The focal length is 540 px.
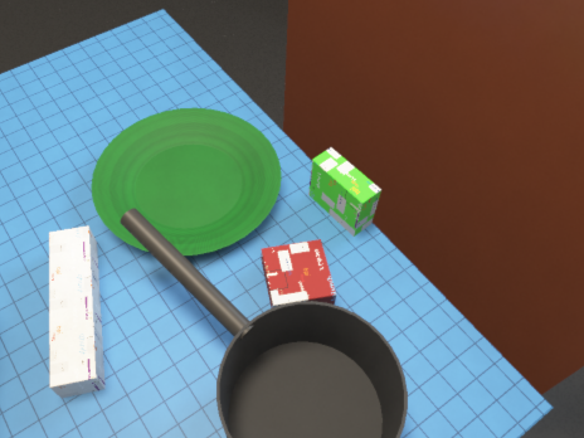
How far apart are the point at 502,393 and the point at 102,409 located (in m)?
0.423

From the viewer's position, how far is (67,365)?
1.747 ft

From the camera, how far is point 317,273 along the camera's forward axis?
24.32 inches

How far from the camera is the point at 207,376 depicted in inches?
22.51

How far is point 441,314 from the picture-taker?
627 millimetres

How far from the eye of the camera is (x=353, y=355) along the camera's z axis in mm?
578

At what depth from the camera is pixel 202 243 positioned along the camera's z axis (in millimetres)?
648

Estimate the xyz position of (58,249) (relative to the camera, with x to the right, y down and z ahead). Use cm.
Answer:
(-26.9, 3.6, 60.9)

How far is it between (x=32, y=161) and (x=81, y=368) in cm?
33.6

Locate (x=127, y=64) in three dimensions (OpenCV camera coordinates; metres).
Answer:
(-0.259, -0.243, 0.850)

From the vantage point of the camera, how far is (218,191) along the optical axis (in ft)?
2.327

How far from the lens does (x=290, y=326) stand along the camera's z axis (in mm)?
559

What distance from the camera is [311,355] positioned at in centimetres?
58.7

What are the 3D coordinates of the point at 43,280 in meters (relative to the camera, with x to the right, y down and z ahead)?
(-0.297, 0.073, 0.629)
